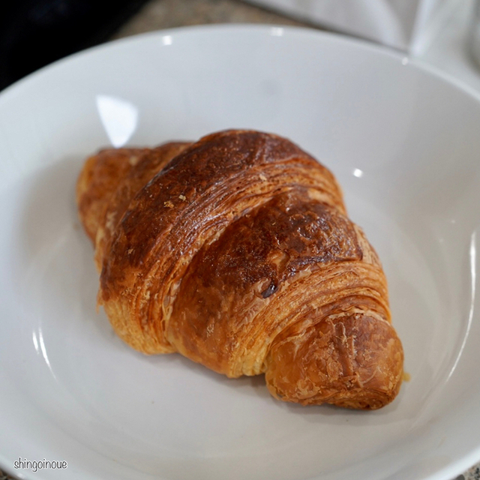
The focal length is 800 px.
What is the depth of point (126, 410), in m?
0.294
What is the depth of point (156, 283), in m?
0.286
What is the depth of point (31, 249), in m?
0.342
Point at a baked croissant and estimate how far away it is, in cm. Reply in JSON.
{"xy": [241, 267], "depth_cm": 27.9}
